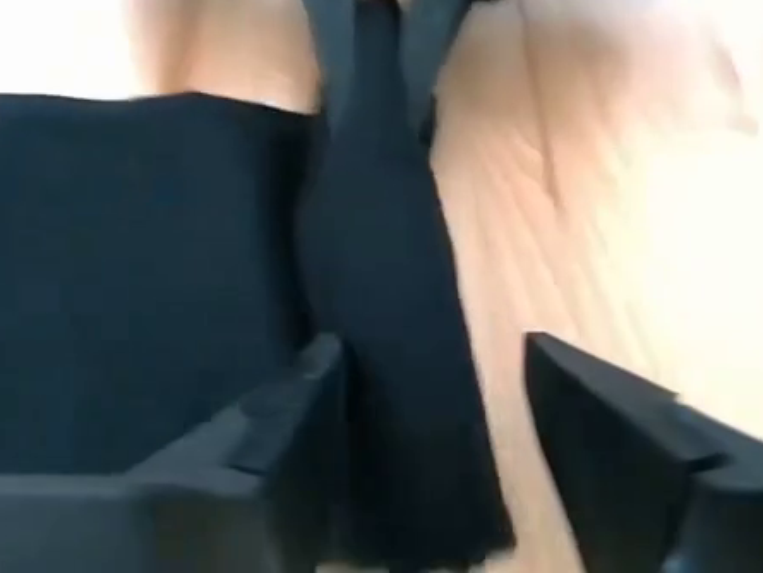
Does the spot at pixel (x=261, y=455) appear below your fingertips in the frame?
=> yes
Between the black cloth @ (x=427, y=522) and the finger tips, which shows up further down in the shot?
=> the black cloth @ (x=427, y=522)
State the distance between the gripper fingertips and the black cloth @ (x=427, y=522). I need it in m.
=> 0.048 m
